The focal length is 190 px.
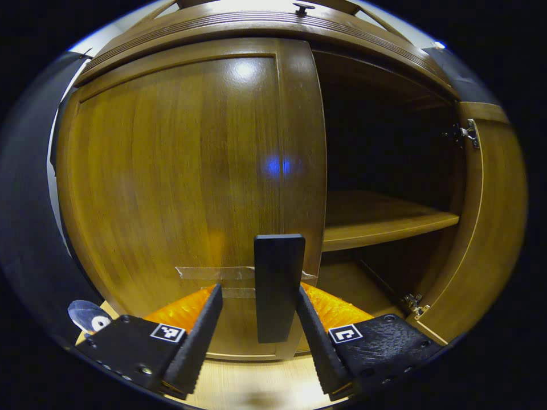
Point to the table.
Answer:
(254, 387)

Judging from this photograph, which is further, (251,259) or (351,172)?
(351,172)

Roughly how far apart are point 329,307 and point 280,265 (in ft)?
0.14

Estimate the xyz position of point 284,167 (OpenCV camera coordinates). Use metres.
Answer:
(0.007, -0.028, 0.115)

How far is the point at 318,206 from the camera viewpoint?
4.85 inches

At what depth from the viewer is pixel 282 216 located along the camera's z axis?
124 millimetres

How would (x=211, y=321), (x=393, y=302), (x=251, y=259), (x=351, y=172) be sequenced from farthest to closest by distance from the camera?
1. (x=351, y=172)
2. (x=393, y=302)
3. (x=251, y=259)
4. (x=211, y=321)

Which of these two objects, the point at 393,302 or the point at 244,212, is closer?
the point at 244,212

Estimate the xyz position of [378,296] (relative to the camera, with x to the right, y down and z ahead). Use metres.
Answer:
(0.243, 0.236, 0.317)

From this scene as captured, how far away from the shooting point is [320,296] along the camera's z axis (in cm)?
10.3

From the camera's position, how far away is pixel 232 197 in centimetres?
11.8

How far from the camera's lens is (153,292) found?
135mm

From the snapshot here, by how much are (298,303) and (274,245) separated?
56 mm

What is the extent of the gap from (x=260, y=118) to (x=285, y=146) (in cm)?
2.6

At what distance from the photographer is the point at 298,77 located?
96 millimetres

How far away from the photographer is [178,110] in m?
0.10

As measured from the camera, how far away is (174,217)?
0.385ft

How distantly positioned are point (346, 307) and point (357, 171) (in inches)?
16.29

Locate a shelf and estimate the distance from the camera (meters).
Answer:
[386,219], 0.172 meters
